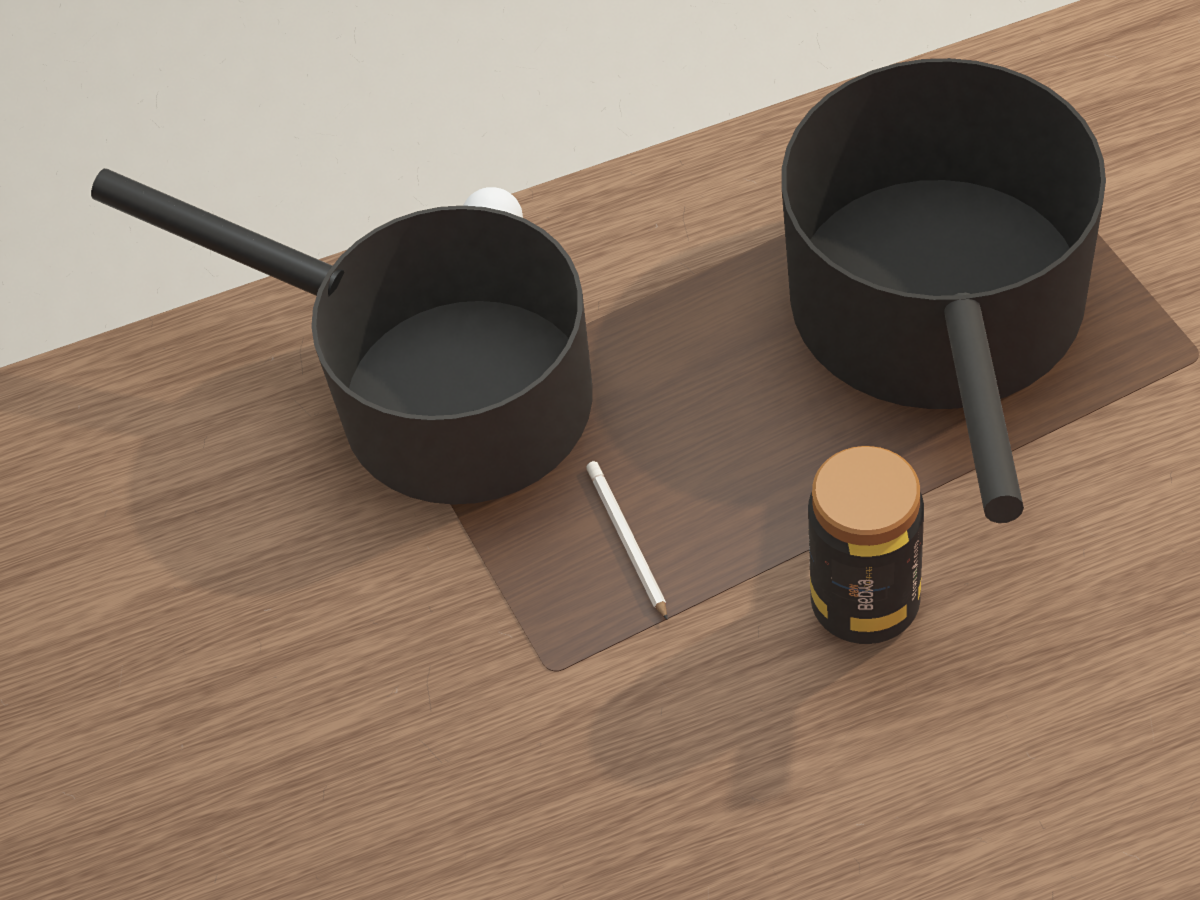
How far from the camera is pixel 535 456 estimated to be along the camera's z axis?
4.833ft

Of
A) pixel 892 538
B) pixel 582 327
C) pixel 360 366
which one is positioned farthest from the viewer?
pixel 360 366

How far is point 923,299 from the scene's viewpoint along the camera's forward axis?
1407mm

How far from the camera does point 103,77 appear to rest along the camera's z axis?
9.106 feet

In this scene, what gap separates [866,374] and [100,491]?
1.638 ft

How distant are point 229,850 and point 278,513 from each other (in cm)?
23.5

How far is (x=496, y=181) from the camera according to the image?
262.5cm

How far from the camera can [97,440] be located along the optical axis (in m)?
1.546

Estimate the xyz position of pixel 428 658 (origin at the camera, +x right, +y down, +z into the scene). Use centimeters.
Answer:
(-10.4, 12.7, 142.8)

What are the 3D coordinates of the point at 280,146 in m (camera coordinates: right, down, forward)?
(-0.365, -0.347, 2.686)

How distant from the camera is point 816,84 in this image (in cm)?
266.7

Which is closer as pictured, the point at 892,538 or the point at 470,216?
the point at 892,538

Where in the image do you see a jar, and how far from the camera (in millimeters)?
[865,544], 1316 millimeters

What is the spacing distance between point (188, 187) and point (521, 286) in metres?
1.199

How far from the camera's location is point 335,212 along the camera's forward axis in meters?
2.620

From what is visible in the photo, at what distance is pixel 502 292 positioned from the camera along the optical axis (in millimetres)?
1567

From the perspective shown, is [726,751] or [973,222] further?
[973,222]

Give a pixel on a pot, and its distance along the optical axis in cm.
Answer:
[428, 339], 156.4 cm

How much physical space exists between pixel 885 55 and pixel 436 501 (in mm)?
1358
